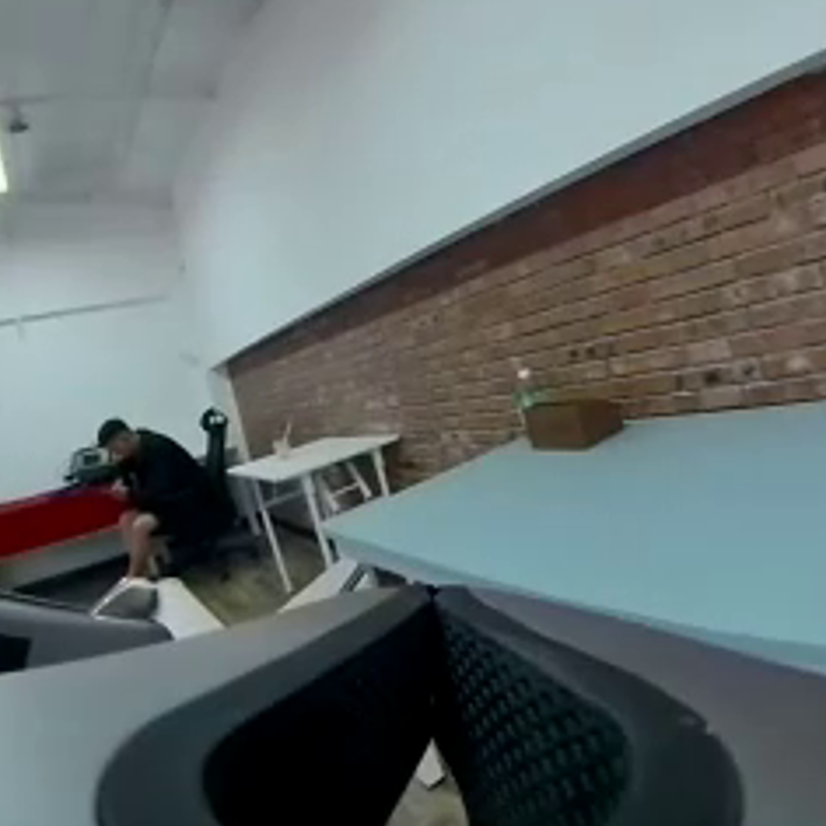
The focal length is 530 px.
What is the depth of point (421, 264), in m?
2.009
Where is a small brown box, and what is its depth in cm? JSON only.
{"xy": [561, 421], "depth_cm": 125.2}
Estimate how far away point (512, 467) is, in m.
1.264
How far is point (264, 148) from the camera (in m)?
2.643
